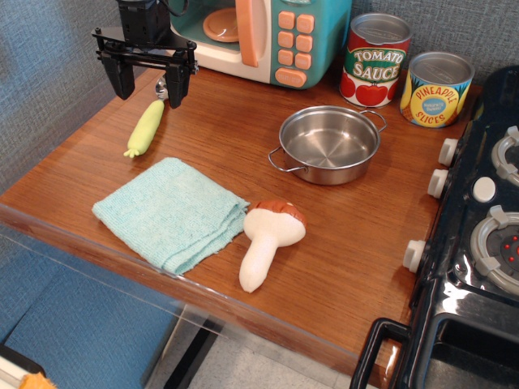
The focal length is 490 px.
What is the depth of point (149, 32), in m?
0.443
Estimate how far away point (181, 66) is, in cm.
46.0
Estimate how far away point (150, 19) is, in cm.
43.7
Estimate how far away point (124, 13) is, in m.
0.435
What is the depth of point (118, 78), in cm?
48.4
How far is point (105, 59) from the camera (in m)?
0.471
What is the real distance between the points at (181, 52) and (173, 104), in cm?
5.3
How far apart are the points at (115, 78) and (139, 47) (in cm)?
4.9
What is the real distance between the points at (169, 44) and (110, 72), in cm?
7.0
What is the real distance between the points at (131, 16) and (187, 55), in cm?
5.9
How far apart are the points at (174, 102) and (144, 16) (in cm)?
8.7
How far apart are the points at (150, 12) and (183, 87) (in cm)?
8.6
